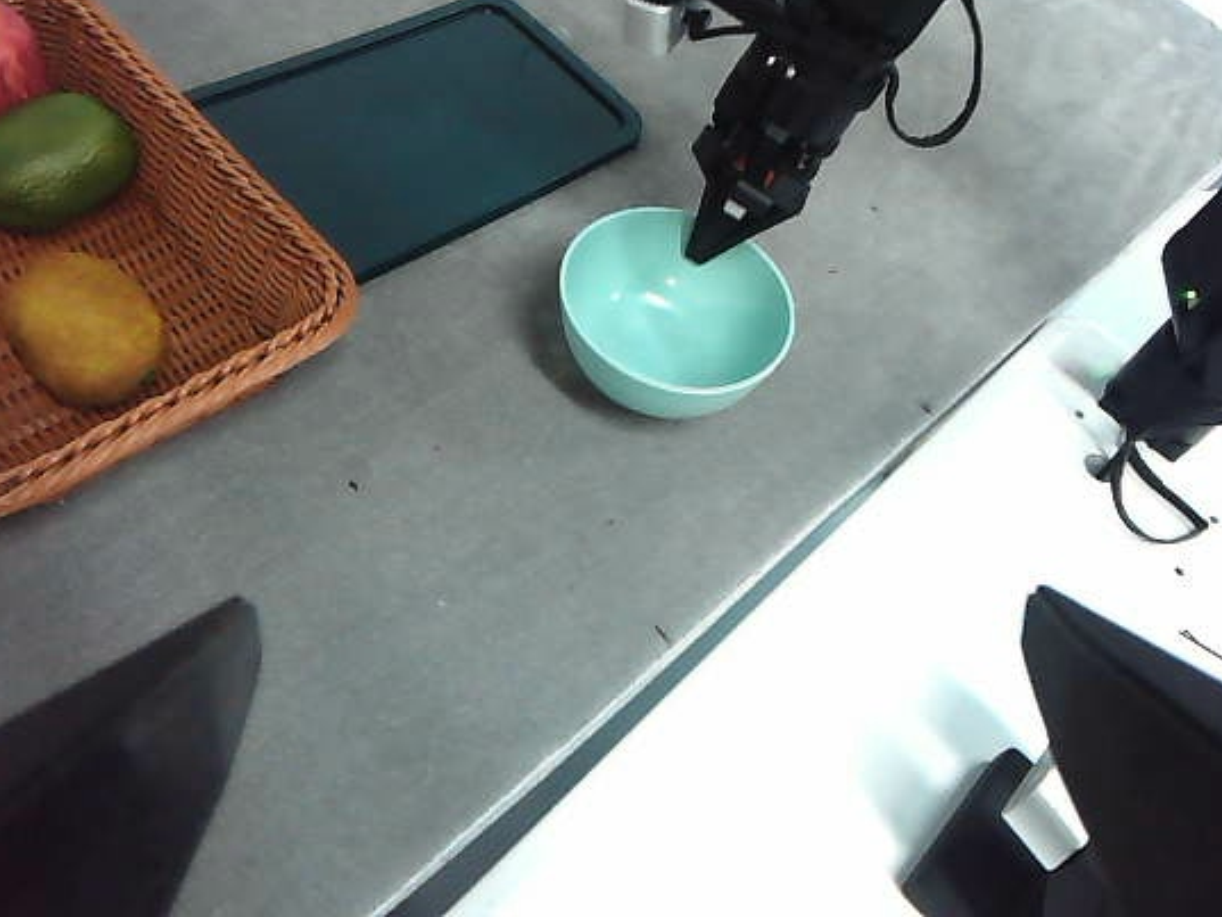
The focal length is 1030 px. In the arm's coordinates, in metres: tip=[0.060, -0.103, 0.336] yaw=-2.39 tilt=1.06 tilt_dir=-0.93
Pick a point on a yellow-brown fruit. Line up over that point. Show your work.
Yellow-brown fruit: at (85, 326)
Spot straight below the gripper: below the image
Offset right in the image ≈ -0.189 m
Offset up in the image ≈ 0.234 m
Image right, in the arm's axes = (cos(yaw), sin(yaw)) = (cos(-2.39), sin(-2.39)) = (-0.731, -0.683)
Image up, in the arm's axes = (-sin(yaw), cos(yaw)) = (0.683, -0.731)
Move = offset right × image right + offset up × image up = -0.189 × (-0.731, -0.683) + 0.234 × (0.683, -0.731) = (0.298, -0.042) m
Target = tip + move = (0.060, -0.103) + (0.298, -0.042) = (0.358, -0.145) m
Length of the move = √(0.298² + (-0.042)²) = 0.301 m
Lined up before moving (within 0.02 m)? 0.301 ≥ 0.02, so no
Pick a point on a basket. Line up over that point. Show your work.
Basket: at (242, 212)
Spot straight below the gripper: below the image
Offset right in the image ≈ -0.145 m
Offset up in the image ≈ 0.312 m
Image right, in the arm's axes = (cos(yaw), sin(yaw)) = (cos(-2.39), sin(-2.39)) = (-0.731, -0.683)
Image up, in the arm's axes = (-sin(yaw), cos(yaw)) = (0.683, -0.731)
Move = offset right × image right + offset up × image up = -0.145 × (-0.731, -0.683) + 0.312 × (0.683, -0.731) = (0.319, -0.129) m
Target = tip + move = (0.060, -0.103) + (0.319, -0.129) = (0.379, -0.232) m
Length of the move = √(0.319² + (-0.129)²) = 0.344 m
Lined up before moving (within 0.02 m)? 0.344 ≥ 0.02, so no
